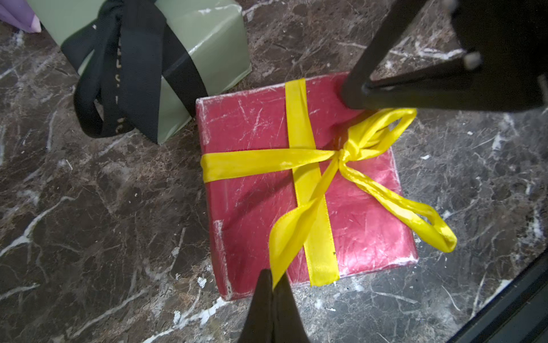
Between the point at (491, 88) and the point at (83, 153), how much farther out is the latter?
[A] 2.9 centimeters [B] 6.3 centimeters [C] 13.5 centimeters [D] 29.3 centimeters
Answer:
C
Between the point at (369, 115) and the point at (323, 71), how much farther out is the latter?
[A] 18.3 centimeters [B] 8.4 centimeters [C] 3.9 centimeters
Answer:
B
Say the depth of the point at (297, 195).
[A] 6.3 centimeters [B] 3.1 centimeters [C] 12.6 centimeters [D] 1.6 centimeters
Answer:
C
Let me know whether the point at (187, 56) is farther from the camera than 34 centimeters.
[A] Yes [B] No
Answer:
B
How far from the camera would you say the point at (241, 279) is?
[A] 25.5 centimeters [B] 12.2 centimeters
Answer:
B
